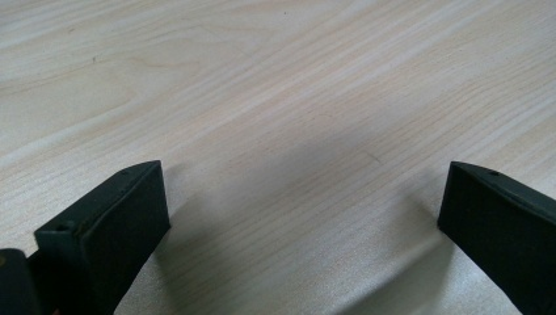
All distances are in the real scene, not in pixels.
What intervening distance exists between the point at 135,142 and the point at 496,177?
0.445ft

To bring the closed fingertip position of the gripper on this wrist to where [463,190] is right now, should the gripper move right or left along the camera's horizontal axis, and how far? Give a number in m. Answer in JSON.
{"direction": "right", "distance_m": 0.044}

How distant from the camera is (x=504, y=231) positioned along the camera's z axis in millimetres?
68

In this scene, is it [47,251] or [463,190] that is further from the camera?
[463,190]

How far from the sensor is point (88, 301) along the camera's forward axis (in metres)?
0.064

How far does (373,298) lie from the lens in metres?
0.106

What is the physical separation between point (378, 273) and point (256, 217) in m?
0.052

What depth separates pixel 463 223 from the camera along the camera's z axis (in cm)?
8.1

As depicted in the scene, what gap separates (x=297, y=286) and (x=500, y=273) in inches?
2.49

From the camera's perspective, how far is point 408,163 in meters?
0.129

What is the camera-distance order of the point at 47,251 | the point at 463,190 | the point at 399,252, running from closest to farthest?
1. the point at 47,251
2. the point at 463,190
3. the point at 399,252

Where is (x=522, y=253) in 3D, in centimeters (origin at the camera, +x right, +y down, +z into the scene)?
(5.4, 2.1, 6.3)

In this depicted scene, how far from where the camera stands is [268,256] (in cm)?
11.1

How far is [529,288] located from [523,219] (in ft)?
0.049

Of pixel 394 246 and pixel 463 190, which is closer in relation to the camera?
pixel 463 190

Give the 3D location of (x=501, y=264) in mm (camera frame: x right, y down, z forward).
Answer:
(55, 26, 69)

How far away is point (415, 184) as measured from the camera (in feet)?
0.416

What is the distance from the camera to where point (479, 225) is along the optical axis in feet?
0.247

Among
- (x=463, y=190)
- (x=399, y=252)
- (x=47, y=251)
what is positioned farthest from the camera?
(x=399, y=252)

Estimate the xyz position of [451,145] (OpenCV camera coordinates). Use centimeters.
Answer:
(8.2, -0.6, 13.4)

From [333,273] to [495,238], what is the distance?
5.5cm

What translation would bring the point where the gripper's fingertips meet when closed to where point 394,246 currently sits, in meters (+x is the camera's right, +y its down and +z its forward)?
(0.037, 0.028, -0.001)

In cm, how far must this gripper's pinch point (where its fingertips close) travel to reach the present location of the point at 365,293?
4.9

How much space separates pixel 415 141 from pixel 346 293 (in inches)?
2.97

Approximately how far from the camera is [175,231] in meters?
0.100
